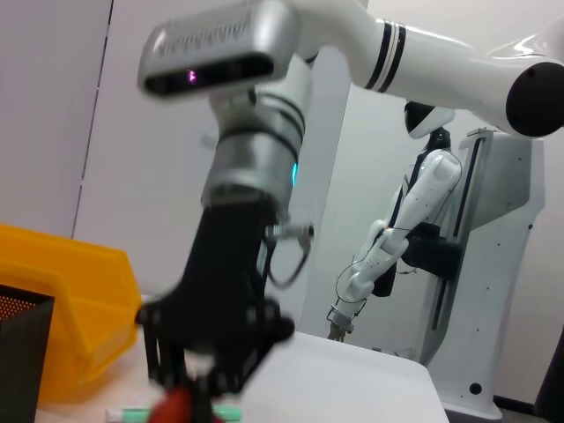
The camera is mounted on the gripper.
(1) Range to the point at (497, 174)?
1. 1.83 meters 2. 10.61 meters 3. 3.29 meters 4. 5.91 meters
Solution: 1
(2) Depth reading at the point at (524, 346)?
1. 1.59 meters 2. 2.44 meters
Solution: 2
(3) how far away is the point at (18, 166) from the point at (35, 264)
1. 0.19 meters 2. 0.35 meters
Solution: 1
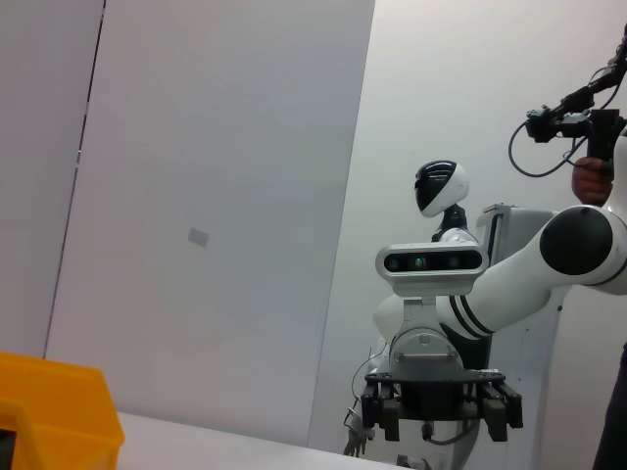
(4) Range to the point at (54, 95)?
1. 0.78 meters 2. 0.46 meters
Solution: 1
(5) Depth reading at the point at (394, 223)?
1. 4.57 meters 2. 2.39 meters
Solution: 2
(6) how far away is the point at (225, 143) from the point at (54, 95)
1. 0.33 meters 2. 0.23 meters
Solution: 2
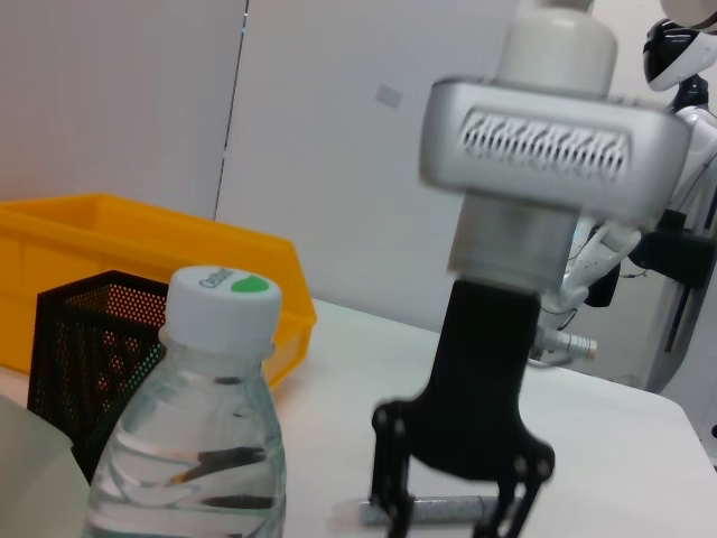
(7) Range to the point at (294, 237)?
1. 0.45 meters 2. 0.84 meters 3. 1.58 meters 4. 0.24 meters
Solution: 2
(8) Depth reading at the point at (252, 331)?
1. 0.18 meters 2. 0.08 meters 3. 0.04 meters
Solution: 1
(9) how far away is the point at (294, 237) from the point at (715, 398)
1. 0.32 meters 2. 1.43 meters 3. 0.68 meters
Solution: 2
